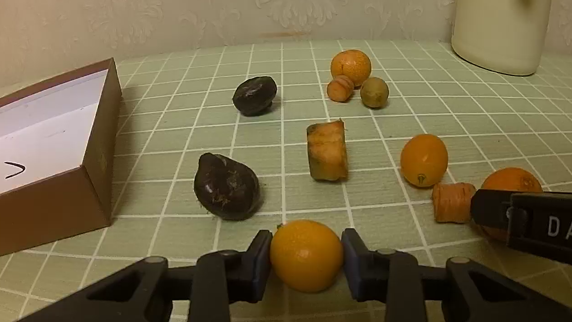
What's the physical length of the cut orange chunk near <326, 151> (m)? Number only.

0.036

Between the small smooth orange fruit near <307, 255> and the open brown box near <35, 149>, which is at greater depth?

open brown box

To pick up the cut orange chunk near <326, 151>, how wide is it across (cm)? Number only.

2.3

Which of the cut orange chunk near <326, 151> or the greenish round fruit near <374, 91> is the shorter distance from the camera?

cut orange chunk

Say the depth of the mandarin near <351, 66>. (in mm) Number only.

299

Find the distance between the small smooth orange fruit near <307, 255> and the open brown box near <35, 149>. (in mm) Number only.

293

